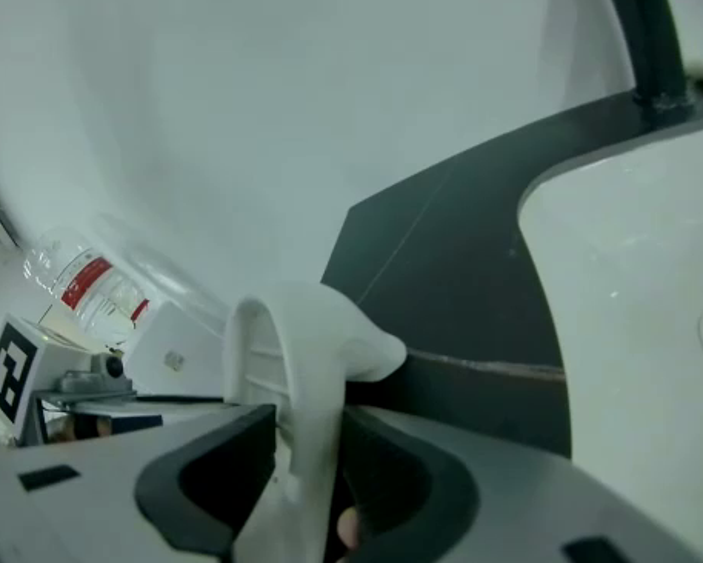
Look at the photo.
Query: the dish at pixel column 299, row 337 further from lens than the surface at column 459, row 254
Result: nope
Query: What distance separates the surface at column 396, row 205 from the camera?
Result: 25.7 centimetres
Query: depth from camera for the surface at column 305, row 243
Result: 40.8 centimetres
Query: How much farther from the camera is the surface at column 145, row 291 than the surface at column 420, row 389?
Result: 47.5 centimetres
